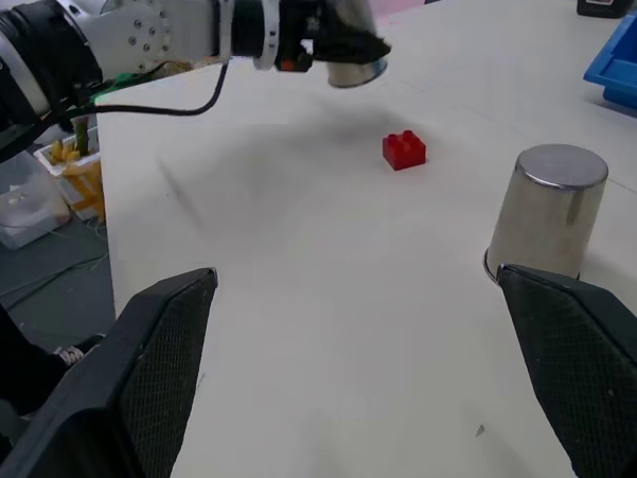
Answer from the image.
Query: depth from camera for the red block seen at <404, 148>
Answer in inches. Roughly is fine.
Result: About 15 inches
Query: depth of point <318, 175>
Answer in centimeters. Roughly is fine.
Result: About 39 centimeters
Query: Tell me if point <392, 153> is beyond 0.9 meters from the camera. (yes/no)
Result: No
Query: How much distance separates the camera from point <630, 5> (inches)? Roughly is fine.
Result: About 24 inches
